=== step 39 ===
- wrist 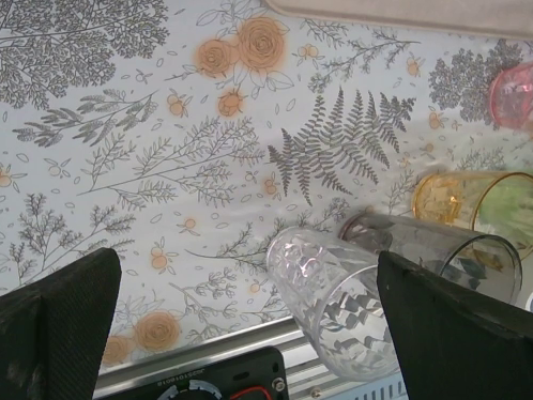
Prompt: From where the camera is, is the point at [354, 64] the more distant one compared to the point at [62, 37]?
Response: Yes.

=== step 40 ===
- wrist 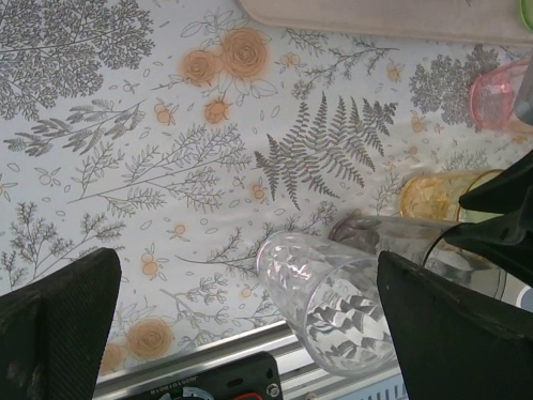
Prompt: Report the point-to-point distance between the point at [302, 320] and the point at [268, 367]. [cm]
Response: 17 centimetres.

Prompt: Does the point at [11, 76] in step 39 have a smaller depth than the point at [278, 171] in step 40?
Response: Yes.

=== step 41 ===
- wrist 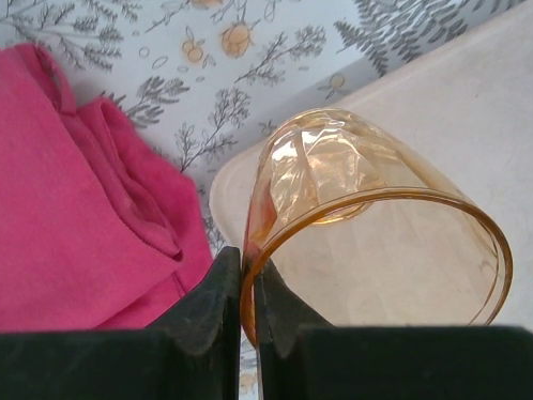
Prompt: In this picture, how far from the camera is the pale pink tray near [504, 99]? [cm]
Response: 25 centimetres.

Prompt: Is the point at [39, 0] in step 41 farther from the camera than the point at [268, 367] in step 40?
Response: No.

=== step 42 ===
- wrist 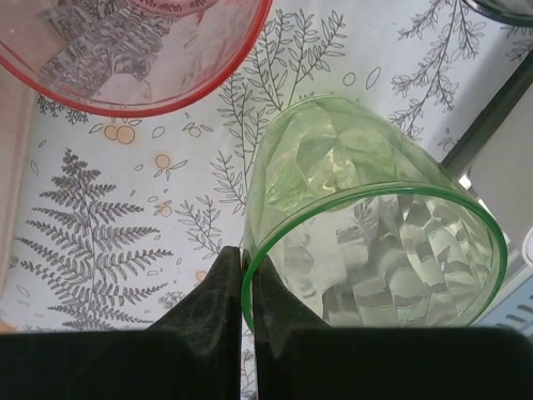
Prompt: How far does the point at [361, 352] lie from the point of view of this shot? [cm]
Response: 3 centimetres.

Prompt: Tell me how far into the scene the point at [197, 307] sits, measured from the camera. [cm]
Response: 9 centimetres.

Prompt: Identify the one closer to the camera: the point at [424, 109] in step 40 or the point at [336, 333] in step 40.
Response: The point at [336, 333] in step 40.

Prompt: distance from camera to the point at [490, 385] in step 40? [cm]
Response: 8 centimetres.

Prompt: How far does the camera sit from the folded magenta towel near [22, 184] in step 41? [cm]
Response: 24 centimetres.

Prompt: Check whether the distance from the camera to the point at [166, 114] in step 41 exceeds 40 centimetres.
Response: No.

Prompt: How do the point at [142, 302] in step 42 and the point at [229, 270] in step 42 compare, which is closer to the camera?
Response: The point at [229, 270] in step 42.

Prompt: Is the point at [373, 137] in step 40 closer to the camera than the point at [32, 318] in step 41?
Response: No.

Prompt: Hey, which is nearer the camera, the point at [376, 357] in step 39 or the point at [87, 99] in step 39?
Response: The point at [376, 357] in step 39.

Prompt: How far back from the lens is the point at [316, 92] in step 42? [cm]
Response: 21 centimetres.

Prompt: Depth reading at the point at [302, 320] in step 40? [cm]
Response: 26 centimetres.

